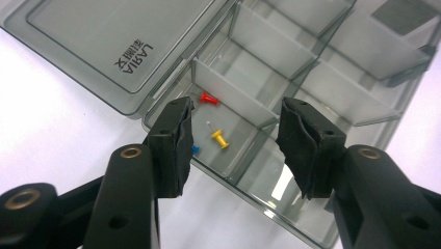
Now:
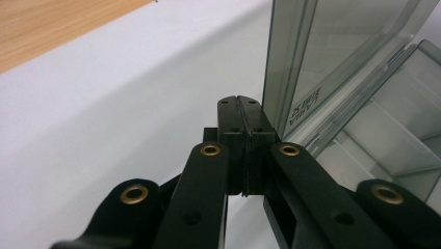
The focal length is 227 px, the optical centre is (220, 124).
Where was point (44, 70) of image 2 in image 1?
out of view
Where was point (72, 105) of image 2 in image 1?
out of view
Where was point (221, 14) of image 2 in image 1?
out of view
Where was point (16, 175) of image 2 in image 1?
out of view
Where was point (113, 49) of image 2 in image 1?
out of view
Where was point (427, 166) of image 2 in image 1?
[306, 63]
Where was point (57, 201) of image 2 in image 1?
out of view
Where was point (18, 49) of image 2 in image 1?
out of view
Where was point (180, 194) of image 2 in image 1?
on the gripper
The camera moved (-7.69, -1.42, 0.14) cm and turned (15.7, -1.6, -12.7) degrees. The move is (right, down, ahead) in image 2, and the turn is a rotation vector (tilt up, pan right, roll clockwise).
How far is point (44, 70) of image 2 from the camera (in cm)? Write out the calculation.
Match in image 1: out of view, so can't triangulate
Depth ≈ 17.6 cm
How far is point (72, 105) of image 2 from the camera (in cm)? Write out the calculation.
Match in image 1: out of view, so can't triangulate
Depth ≈ 16.8 cm
